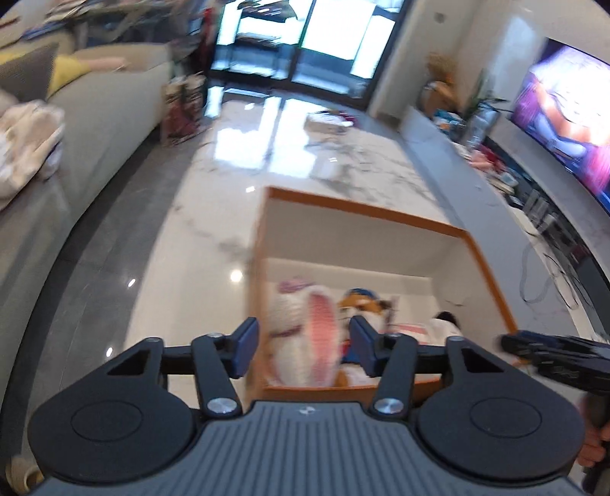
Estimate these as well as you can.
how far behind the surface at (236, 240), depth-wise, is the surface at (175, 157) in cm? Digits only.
75.9
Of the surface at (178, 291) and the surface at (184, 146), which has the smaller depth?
surface at (178, 291)
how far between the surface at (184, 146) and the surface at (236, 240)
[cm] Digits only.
109.5
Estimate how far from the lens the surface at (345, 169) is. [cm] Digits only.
63.6
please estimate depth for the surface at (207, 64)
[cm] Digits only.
145.4
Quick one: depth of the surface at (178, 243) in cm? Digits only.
35.4
